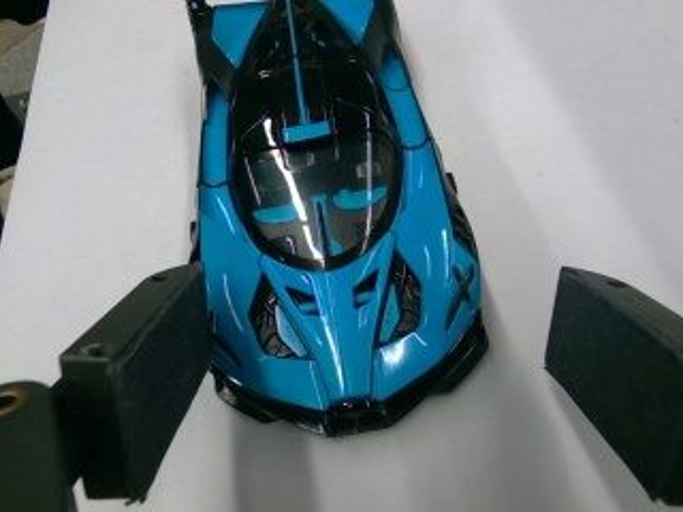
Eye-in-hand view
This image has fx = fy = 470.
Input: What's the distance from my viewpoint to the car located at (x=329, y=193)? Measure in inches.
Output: ~4.5 inches
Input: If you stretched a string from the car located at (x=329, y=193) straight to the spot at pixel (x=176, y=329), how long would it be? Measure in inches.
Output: ~2.1 inches
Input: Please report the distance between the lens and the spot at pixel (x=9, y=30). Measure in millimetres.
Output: ~1455 millimetres
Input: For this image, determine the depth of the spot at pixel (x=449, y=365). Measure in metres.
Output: ~0.104 metres
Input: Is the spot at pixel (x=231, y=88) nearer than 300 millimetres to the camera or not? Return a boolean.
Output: true
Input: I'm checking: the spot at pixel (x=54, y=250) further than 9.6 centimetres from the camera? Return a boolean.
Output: true
